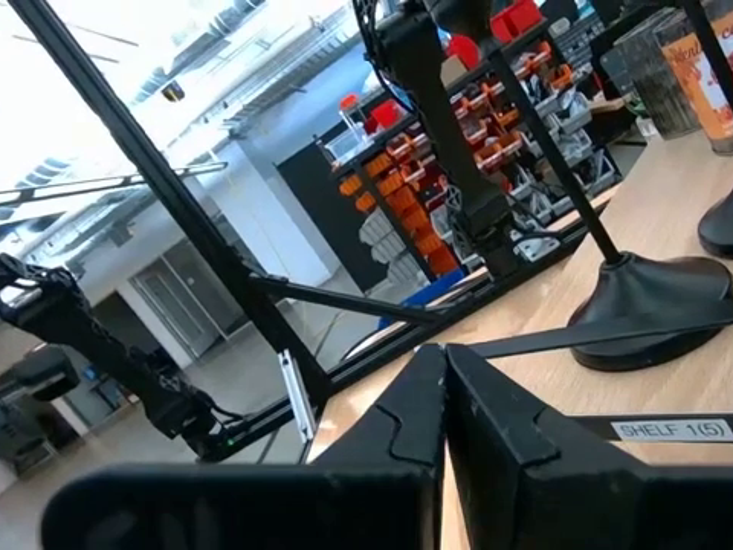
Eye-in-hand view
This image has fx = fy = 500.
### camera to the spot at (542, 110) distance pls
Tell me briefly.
I'd estimate 241 centimeters.

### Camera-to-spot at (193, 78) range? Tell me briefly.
Approximately 491 centimeters.

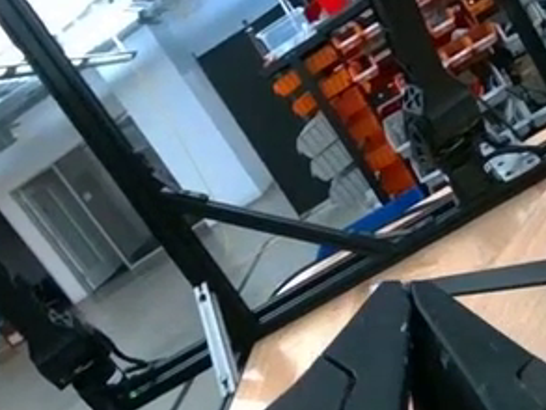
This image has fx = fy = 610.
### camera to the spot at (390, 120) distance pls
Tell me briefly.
I'd estimate 299 centimeters.

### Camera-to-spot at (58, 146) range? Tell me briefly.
Approximately 534 centimeters.

